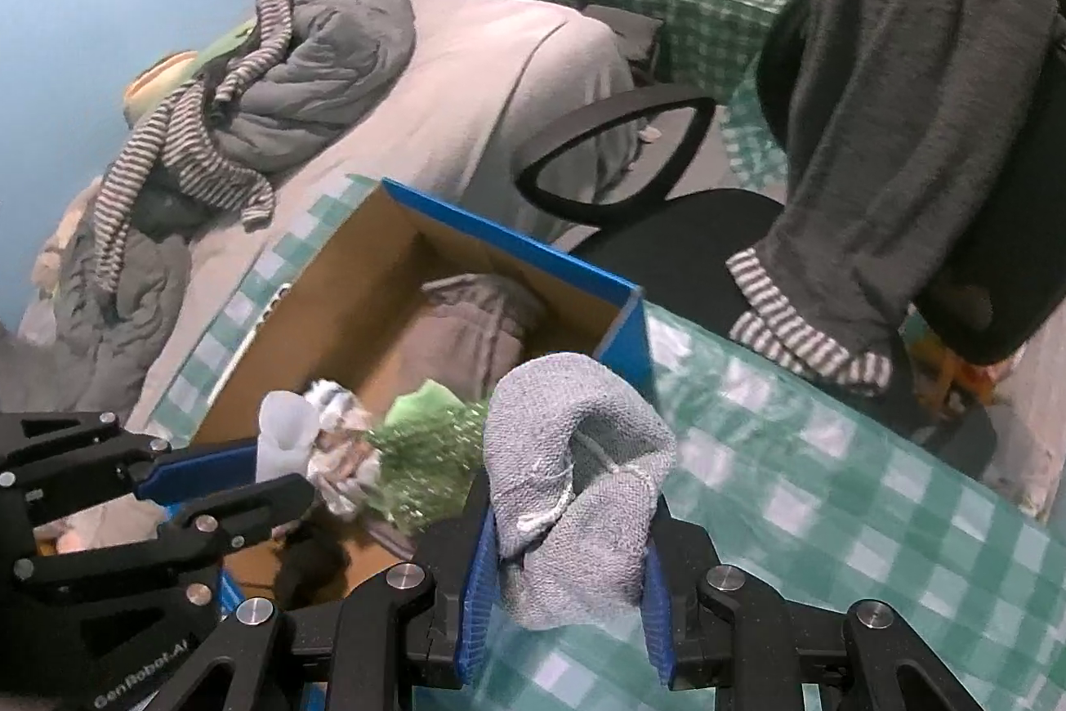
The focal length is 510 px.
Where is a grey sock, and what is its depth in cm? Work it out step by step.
Pixel: (578, 453)
Endpoints: (492, 499), (666, 475)
Span in pixels = sqrt((666 - 492)^2 + (499 - 475)^2) = 176 px
Real span: about 3.8 cm
Distance from the camera = focal length * real span / span in pixels = 510 * 3.8 / 176 = 11.0 cm
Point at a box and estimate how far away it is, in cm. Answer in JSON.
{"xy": [342, 319], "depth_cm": 38.2}
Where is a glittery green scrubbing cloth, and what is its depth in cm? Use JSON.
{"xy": [429, 434], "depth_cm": 29.6}
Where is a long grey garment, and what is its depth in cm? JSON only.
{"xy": [928, 36], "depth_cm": 31.1}
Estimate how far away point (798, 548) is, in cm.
29.3
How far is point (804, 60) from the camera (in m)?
0.46
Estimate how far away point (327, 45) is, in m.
0.82
